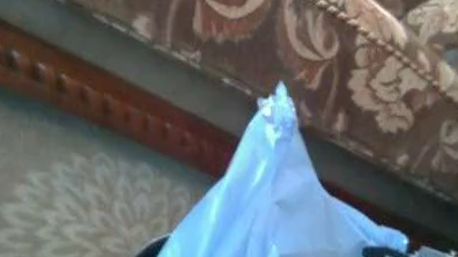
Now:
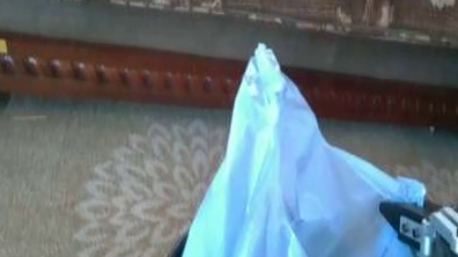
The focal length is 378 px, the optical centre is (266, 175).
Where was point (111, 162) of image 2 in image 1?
[48, 174]
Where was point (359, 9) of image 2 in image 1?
[319, 108]
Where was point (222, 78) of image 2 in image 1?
[182, 129]
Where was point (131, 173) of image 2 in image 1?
[68, 191]
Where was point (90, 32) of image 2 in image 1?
[60, 38]
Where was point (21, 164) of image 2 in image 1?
out of view
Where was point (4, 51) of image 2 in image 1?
out of view
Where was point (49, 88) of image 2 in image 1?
out of view
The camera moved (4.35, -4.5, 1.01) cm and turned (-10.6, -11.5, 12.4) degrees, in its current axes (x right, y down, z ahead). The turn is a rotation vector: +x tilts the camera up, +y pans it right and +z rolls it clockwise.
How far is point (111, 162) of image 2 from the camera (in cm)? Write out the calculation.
In image 1: (48, 174)
Lens distortion: small
Corrected for the turn = (48, 174) rotated by (10.6, 11.5, -12.4) degrees = (135, 142)
Shift in x = 135 - 111 = 24 px
Pixels from centre = 135 - 266 = -131 px
Depth = (focal length * move right - pixels from centre * move ahead) / shift = (378 * 4.35 - (-131) * 1.01) / 24 = (1644.3 - (-132.31)) / 24 = 1776.61 / 24 = 74.0 cm
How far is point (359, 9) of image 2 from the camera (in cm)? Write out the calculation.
In image 1: (319, 108)
Lens distortion: small, but non-square pixels can throw off triangulation
Depth by eye ≈ 66.1 cm
